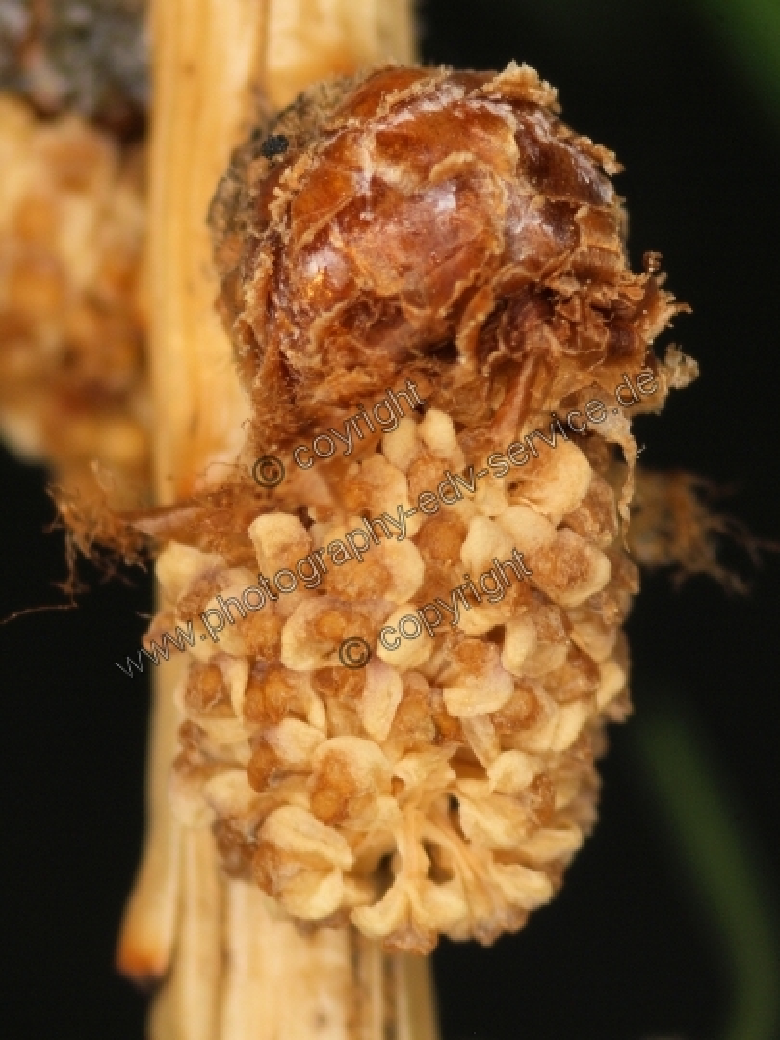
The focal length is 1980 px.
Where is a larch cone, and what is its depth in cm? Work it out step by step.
Position in the image: (430, 503)
Edges: (384, 942), (453, 72)
Apparent size = √((453 - 384)² + (942 - 72)²) = 873 px
True size ≈ 1.0 cm
Depth = focal length · true size / apparent size = 1980 · 1.0 / 873 = 2.3 cm
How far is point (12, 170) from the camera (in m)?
0.029
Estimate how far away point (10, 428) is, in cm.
3.0
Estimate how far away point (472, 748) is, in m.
0.023
